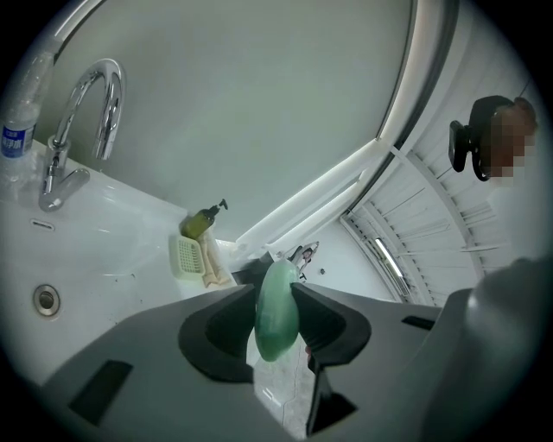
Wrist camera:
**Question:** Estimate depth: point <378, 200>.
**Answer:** About 2.29 m

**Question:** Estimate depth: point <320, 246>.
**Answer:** About 3.76 m

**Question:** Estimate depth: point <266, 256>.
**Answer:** About 1.59 m

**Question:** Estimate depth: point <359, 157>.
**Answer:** About 1.19 m

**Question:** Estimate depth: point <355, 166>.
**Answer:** About 1.19 m

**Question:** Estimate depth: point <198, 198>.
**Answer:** About 0.62 m

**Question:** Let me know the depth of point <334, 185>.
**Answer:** About 1.21 m

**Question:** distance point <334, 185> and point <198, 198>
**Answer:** About 1.18 m

